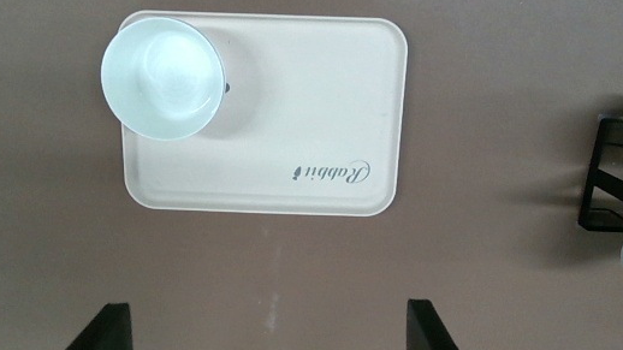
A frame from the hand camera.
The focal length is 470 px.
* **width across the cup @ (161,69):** 11.6 cm
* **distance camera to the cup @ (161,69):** 48.9 cm
